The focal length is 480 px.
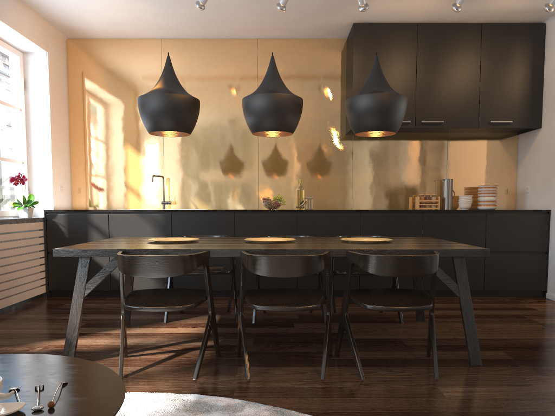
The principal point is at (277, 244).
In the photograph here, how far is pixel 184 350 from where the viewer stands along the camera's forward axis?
121 inches

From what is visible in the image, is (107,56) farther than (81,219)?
Yes

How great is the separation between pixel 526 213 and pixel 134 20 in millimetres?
4390

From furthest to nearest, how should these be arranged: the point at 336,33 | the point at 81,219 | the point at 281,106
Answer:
the point at 336,33 → the point at 81,219 → the point at 281,106

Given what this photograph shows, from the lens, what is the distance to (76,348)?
9.23 ft

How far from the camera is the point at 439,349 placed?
122 inches

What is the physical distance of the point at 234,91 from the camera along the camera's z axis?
5.38 m

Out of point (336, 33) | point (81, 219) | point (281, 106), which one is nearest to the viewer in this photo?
point (281, 106)

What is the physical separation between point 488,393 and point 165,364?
5.75 feet

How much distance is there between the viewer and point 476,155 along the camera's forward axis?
543 cm

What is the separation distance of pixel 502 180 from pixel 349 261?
360 cm

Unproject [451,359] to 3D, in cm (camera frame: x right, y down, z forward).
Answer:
(105, 70, 289)

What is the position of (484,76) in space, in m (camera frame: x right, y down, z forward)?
(2.12, -1.71, 4.90)

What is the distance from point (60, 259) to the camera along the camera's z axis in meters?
4.82

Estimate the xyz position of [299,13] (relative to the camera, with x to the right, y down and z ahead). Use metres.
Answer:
(0.21, -2.23, 4.64)

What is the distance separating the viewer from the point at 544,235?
4.80m

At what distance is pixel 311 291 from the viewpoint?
2.90m

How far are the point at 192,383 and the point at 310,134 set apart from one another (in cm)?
361

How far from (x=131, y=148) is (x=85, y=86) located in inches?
33.4

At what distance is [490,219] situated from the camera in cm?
479

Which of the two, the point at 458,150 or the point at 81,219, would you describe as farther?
the point at 458,150

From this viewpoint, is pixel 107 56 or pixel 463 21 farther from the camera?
pixel 107 56

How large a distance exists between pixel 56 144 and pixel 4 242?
4.73ft
